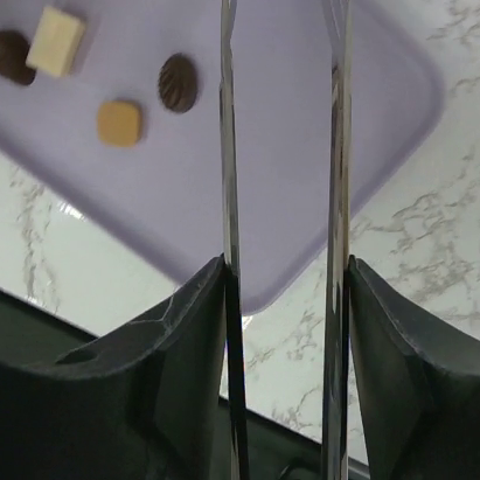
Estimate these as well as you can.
### From the camera's perspective, if the gripper moves sideways to knock the dark oval chocolate at 179,77 aside, is the gripper side closest to the dark oval chocolate at 179,77 its left or right?
left

### To get the lilac tray at 150,9 out of the picture by the shortest sideways route, do I slide it left or right?
left

